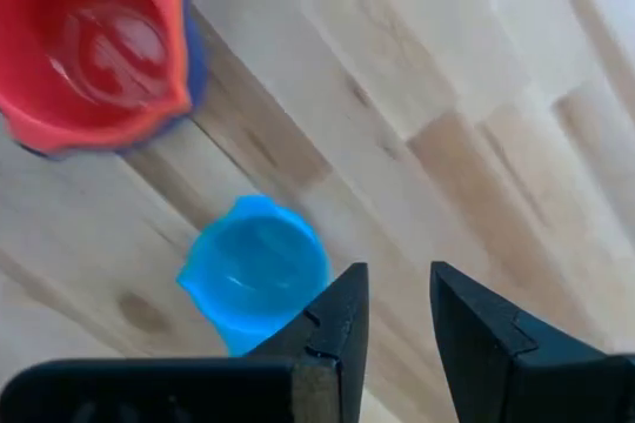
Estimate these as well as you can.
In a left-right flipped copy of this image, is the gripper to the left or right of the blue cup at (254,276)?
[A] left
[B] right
[A]
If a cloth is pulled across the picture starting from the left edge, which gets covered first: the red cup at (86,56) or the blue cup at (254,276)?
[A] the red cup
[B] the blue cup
[A]
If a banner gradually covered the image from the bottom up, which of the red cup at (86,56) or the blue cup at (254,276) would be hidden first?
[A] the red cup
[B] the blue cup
[B]
